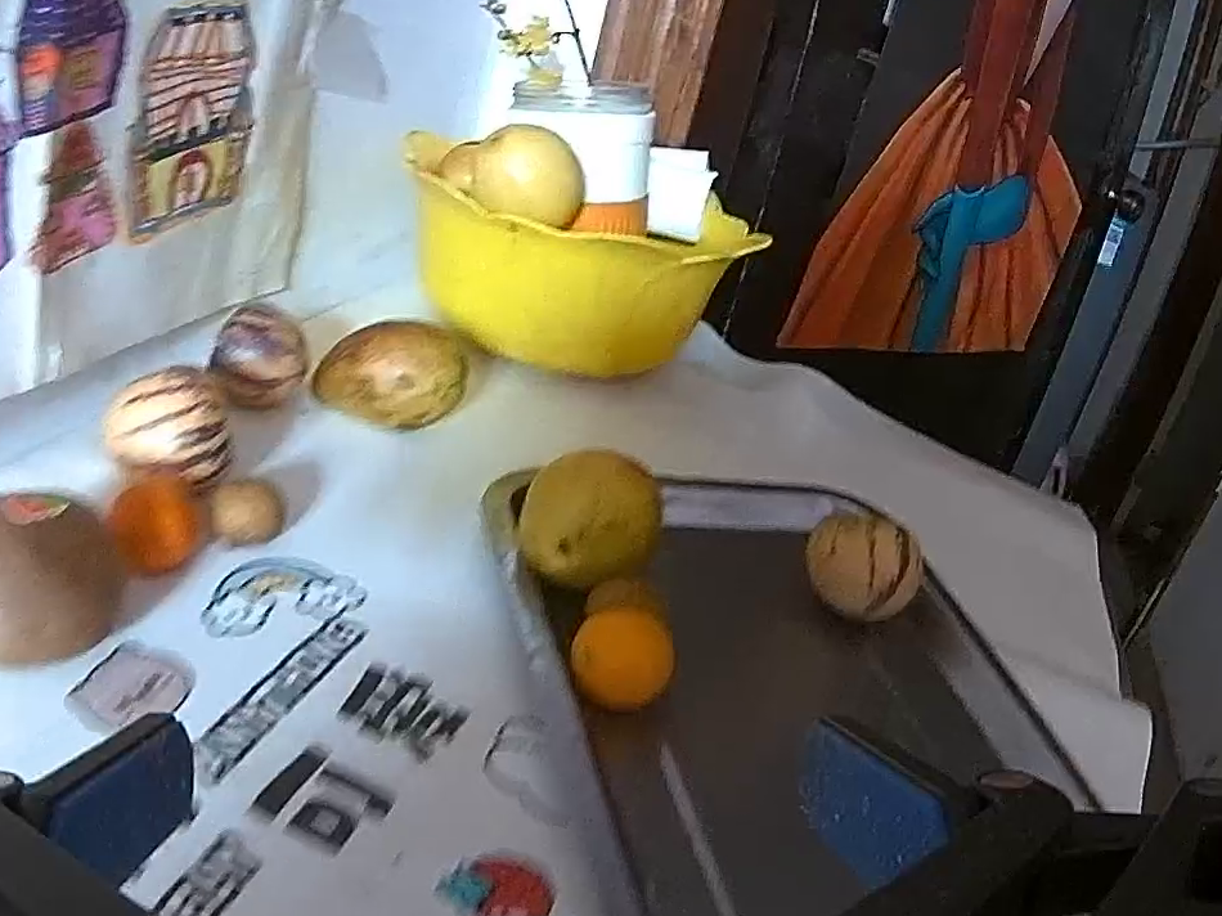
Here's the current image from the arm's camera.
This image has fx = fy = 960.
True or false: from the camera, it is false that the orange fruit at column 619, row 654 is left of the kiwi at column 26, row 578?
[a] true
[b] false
a
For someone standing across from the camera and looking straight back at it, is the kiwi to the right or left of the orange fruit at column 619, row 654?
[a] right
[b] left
a
